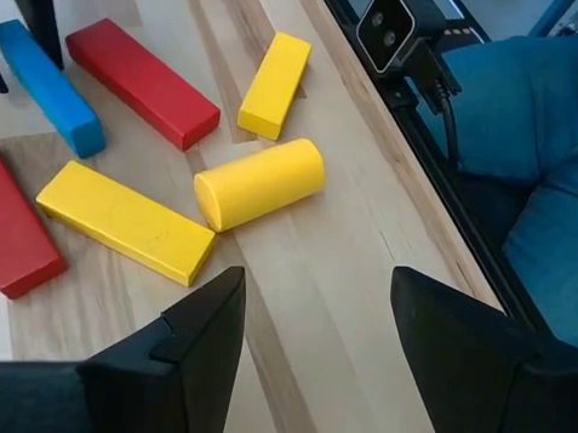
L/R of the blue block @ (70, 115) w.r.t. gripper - Left.
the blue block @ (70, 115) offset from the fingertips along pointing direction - 3.5 inches.
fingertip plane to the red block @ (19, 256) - 1.8 inches.
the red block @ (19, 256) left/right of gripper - Left.
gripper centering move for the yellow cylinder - Left 0.9 inches / up 0.3 inches.
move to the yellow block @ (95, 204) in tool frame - Left 3.7 inches / up 0.1 inches / forward 2.7 inches.
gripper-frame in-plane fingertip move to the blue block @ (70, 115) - Left 4.3 inches / up 1.5 inches.
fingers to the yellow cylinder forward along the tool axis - 3.2 inches.
